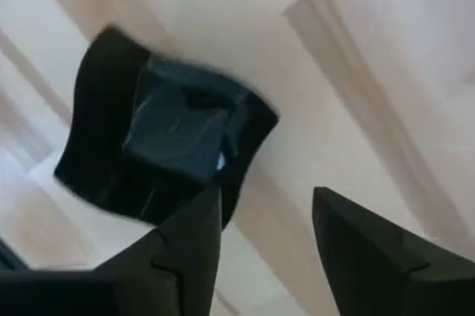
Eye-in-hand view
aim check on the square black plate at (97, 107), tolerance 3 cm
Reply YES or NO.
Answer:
NO
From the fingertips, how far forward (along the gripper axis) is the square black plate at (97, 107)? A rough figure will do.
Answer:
0.07 m along the approach axis.
